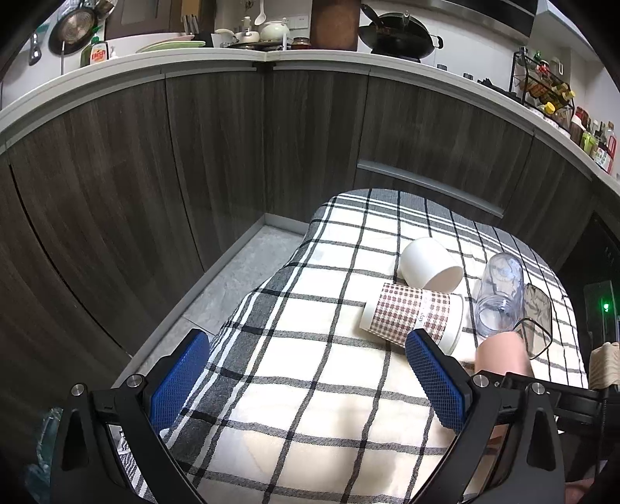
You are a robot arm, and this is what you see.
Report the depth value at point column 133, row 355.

53.5 cm

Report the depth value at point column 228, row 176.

75.5 cm

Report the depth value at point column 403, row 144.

68.0 cm

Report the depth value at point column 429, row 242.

26.0 cm

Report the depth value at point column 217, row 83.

51.4 cm

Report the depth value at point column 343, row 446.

15.4 cm

